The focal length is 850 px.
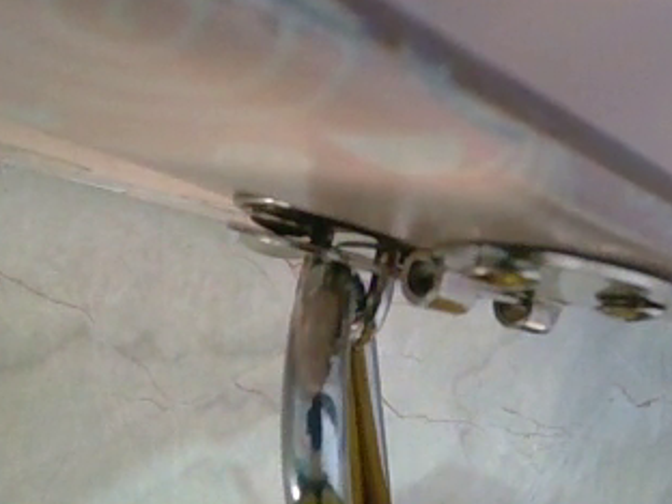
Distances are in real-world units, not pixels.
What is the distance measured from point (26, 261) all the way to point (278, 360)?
4.9 centimetres

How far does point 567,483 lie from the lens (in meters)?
0.225

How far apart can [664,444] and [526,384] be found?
0.289ft

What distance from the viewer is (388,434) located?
0.172 meters

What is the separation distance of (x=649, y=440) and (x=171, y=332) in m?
0.179

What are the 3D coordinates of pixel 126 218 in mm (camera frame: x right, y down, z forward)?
(-31, -5, 125)

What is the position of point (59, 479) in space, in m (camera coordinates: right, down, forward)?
(-0.040, 0.033, 0.124)

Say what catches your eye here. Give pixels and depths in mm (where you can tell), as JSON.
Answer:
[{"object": "clasp", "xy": [446, 270]}, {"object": "silver shackle", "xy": [322, 416], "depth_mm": 63}]

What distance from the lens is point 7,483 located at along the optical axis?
119 millimetres

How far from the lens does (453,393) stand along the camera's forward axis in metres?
0.185

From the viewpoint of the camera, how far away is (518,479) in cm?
20.8

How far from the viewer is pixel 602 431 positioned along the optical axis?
23.5 cm

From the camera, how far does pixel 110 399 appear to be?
128 millimetres

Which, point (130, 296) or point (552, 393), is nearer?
point (130, 296)

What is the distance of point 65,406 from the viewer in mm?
123

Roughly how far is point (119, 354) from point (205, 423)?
0.021m
